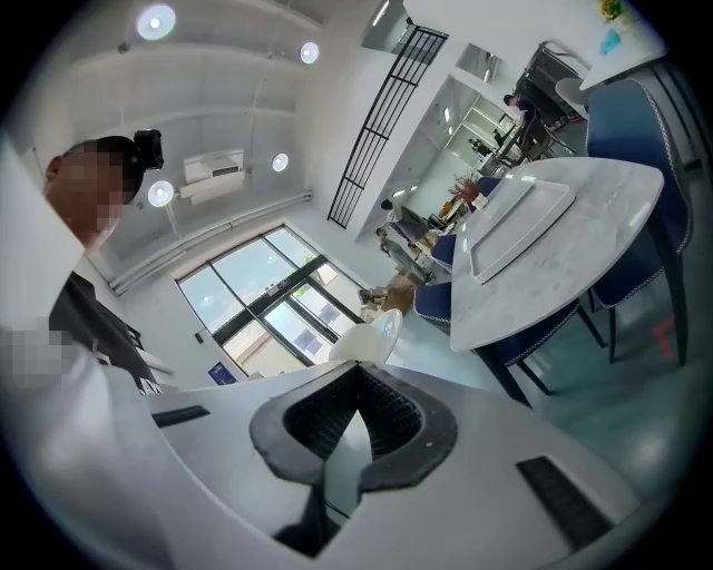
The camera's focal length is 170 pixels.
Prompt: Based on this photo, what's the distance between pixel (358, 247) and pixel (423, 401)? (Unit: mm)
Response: About 5151 millimeters.

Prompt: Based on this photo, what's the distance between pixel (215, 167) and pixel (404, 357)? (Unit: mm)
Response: About 5390 millimeters.

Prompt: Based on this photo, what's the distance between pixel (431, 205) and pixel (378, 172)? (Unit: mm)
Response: About 2972 millimeters.

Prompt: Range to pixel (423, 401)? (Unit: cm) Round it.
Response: Around 6 centimeters.

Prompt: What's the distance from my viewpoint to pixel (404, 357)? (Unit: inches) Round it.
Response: It's roughly 125 inches from the lens.

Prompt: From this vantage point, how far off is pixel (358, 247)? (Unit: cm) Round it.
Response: I'd say 511 centimeters.

